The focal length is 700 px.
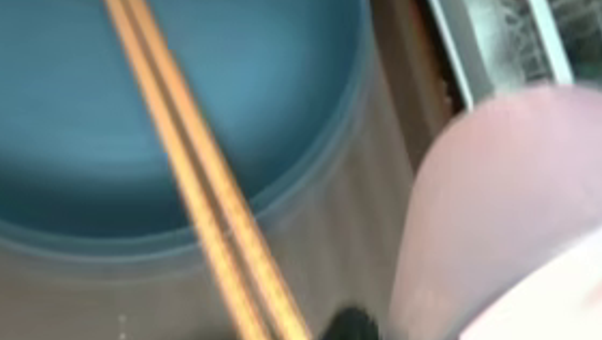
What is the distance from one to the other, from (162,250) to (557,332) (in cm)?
17.3

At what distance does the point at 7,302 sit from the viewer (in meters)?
0.306

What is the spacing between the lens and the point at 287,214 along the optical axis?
1.108 feet

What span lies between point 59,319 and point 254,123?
0.115 meters

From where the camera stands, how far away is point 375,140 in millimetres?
351

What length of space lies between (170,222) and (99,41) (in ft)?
0.298

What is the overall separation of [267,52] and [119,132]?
7.6 cm

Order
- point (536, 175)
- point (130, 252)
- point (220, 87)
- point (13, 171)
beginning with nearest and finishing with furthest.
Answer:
point (536, 175), point (130, 252), point (13, 171), point (220, 87)

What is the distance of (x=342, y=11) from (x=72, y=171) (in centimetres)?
13.5

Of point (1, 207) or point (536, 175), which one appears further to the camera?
point (1, 207)

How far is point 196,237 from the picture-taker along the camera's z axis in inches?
11.12

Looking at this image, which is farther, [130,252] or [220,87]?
[220,87]

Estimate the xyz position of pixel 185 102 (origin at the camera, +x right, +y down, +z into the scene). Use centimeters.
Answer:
(-4.5, -2.8, 28.6)

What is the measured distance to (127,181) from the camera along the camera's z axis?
315 mm

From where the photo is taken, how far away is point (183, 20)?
12.94 inches

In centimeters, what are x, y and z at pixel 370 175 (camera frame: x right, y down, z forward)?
(3.6, 0.2, 35.0)

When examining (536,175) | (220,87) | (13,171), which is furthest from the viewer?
(220,87)

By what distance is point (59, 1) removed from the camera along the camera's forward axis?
1.035 ft

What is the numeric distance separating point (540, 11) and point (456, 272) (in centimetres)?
22.6

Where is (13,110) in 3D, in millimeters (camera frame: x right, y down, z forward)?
(-120, -26, 308)

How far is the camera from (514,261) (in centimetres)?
6.5

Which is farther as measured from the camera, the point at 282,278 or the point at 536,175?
the point at 282,278

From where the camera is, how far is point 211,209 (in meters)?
0.276
